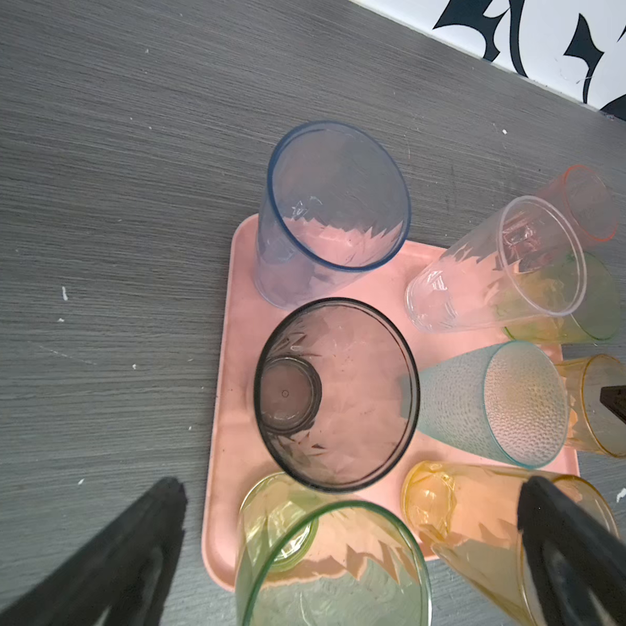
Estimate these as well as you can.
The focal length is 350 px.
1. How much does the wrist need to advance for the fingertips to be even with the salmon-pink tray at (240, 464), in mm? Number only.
124
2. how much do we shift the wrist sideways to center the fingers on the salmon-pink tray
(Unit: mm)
left by 80
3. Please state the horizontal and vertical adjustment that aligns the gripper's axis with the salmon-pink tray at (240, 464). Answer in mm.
left by 80 and down by 136
